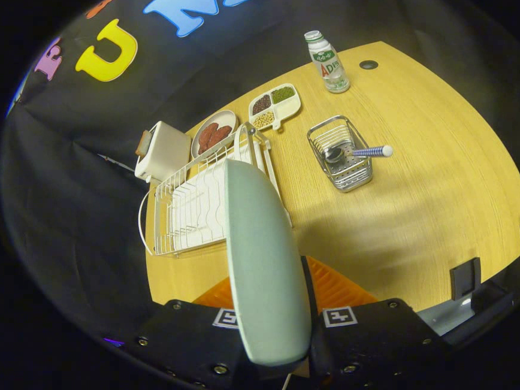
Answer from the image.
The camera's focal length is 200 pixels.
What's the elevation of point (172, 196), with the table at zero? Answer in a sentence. Its height is 0.036 m.
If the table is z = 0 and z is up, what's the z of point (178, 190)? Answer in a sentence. It's 0.038 m up.
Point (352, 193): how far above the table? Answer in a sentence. Its height is 0.000 m.
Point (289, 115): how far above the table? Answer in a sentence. It's 0.020 m up.
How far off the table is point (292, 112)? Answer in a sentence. It's 0.021 m up.
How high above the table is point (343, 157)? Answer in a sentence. It's 0.016 m up.
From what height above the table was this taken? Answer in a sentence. It's 0.318 m up.
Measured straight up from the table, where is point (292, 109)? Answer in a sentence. It's 0.018 m up.
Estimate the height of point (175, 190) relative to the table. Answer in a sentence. It's 0.042 m up.
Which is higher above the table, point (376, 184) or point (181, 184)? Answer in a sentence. It's point (181, 184).
